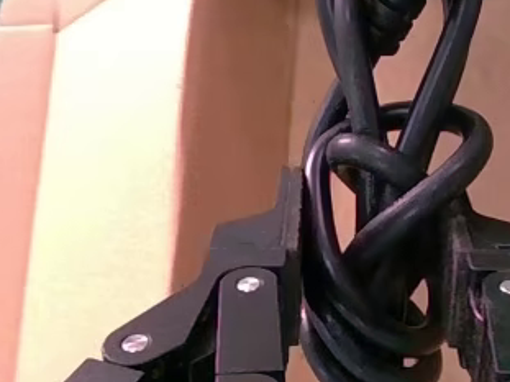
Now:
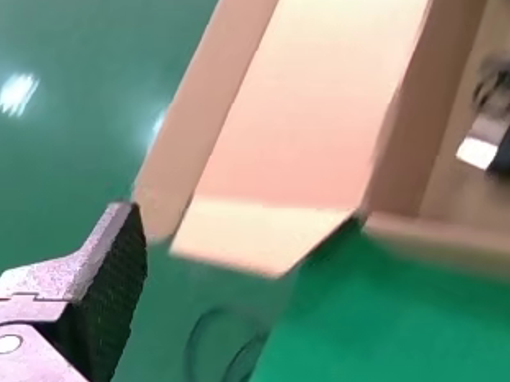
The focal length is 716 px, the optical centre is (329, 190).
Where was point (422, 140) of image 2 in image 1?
out of view
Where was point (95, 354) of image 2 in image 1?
on the gripper
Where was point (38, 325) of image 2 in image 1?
on the gripper
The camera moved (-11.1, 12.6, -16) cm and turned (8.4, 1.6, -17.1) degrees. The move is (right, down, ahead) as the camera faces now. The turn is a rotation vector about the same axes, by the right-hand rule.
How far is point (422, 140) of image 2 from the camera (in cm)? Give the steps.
Match in image 1: out of view, so can't triangulate
Estimated depth ≈ 38.4 cm
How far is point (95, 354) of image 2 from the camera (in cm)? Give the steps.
Match in image 1: it moves with the camera, so can't triangulate
Estimated depth ≈ 12.5 cm
